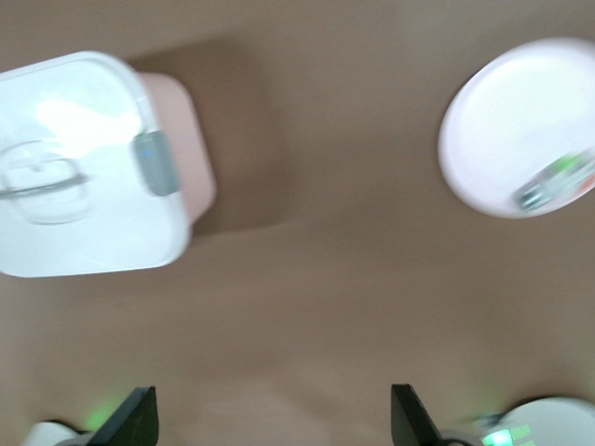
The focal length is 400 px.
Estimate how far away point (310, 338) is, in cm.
65.0
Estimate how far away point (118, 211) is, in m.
0.455
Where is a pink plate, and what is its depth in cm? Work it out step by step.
Position in the image: (504, 113)
Opposite edges: (532, 42), (532, 216)
Size in the image = 216 − 42 = 174 px
Physical size ≈ 19.1 cm
Depth = focal length × physical size ÷ size in the image = 400 × 19.1 ÷ 174 = 43.9 cm
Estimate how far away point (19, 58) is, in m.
0.574
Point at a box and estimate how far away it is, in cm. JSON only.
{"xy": [67, 164], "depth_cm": 44.7}
